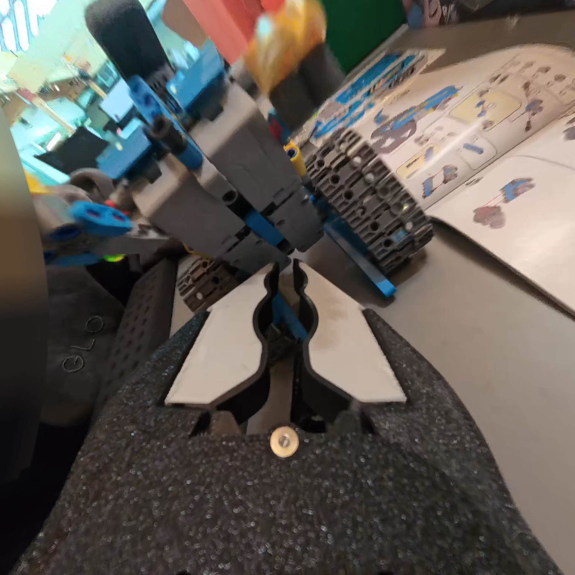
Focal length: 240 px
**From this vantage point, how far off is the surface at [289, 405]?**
16.7 centimeters

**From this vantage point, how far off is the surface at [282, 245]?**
15.8 centimeters

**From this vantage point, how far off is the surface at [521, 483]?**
9.6 centimeters

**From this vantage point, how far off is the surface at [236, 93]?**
8.2 centimeters

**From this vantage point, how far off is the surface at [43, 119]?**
469.5 centimeters

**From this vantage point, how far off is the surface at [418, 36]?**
33.3 centimeters

